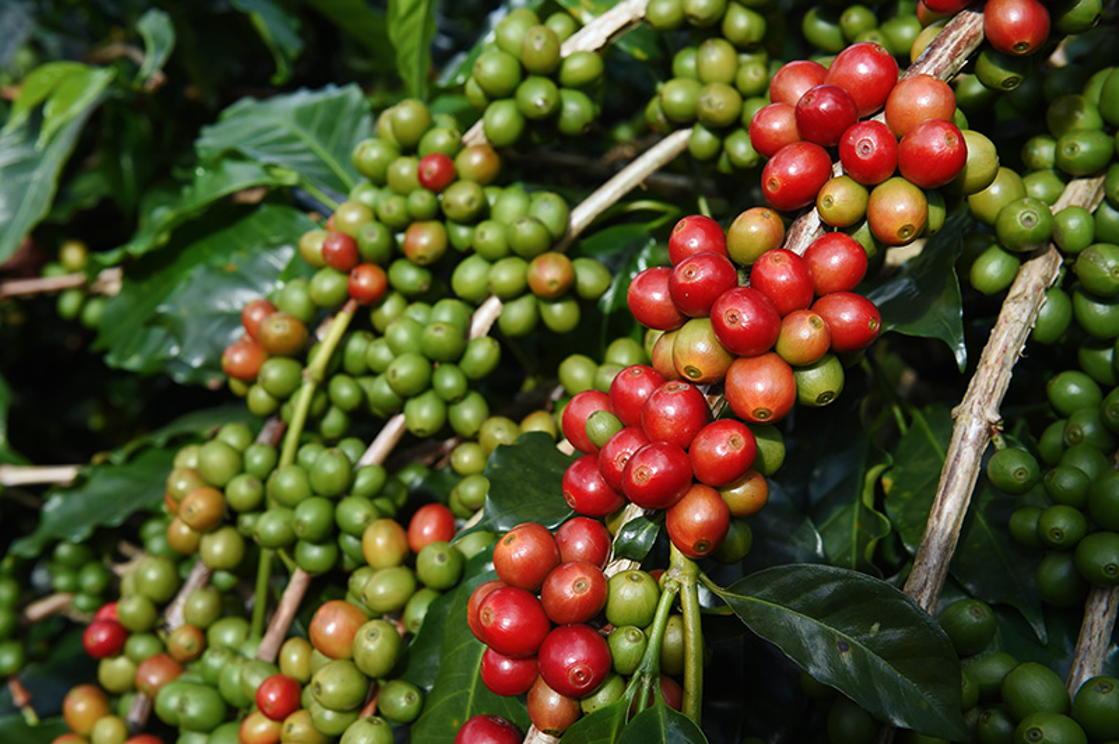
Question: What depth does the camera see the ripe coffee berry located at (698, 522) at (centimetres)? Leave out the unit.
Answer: 20.3

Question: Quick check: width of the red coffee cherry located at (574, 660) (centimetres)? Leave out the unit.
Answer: 1.4

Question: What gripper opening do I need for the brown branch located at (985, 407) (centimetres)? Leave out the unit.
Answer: 0.9

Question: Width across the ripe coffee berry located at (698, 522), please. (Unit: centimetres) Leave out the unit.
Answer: 1.5

